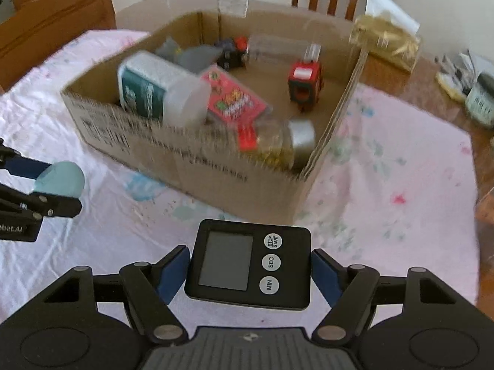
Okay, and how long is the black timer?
~5.4 cm
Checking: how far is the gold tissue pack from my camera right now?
~39.7 cm
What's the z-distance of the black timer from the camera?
~12.0 cm
